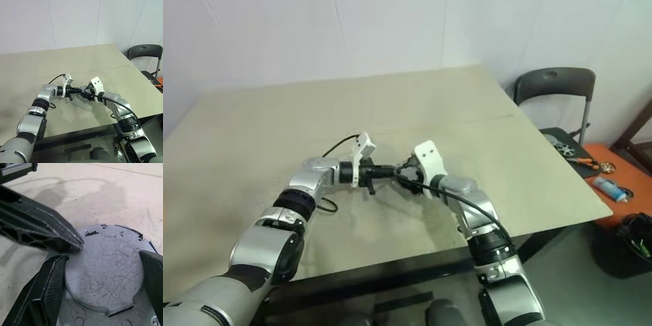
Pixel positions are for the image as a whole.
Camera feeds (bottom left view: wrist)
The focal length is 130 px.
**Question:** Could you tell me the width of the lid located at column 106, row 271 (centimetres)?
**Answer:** That'd be about 5.0 cm.

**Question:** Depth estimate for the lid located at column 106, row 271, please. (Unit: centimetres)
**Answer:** About 9.2 cm from the camera.

